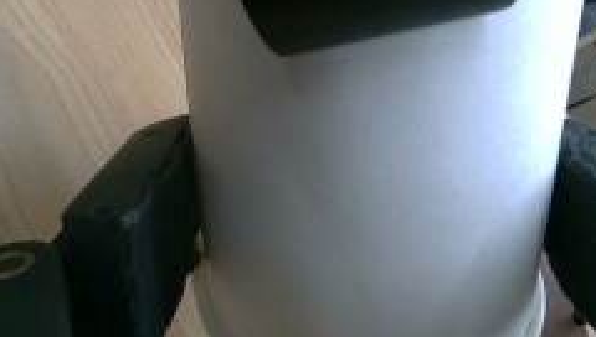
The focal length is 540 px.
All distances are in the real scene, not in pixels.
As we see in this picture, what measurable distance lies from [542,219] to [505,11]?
0.036 metres

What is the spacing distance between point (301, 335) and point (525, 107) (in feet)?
0.143

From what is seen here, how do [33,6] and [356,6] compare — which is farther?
[33,6]

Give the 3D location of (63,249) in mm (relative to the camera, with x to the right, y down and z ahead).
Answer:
(-29, 10, 70)

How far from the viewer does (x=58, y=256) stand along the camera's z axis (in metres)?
0.068

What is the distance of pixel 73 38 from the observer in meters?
0.153

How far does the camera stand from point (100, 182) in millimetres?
75

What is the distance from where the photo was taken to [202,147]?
7.8 cm

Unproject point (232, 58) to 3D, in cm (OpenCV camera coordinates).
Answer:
(-0.8, -1.3, 6.5)

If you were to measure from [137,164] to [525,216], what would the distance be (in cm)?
5.5

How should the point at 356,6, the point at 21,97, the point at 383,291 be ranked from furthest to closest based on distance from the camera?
the point at 21,97 > the point at 383,291 > the point at 356,6

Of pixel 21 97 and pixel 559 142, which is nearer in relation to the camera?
pixel 559 142

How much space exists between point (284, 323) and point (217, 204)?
2.0cm

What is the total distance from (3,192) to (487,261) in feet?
0.342

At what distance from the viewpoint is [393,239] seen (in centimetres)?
6.9

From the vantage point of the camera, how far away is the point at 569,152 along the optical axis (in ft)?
0.270

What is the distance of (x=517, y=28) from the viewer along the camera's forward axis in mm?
59

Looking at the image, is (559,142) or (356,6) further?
(559,142)

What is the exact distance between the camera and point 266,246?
0.075 metres

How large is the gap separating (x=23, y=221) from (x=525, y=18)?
11.2 cm

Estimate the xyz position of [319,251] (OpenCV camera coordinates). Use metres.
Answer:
(0.003, 0.011, 0.071)

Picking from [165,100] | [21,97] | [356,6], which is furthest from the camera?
[165,100]

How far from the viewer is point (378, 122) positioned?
0.201ft
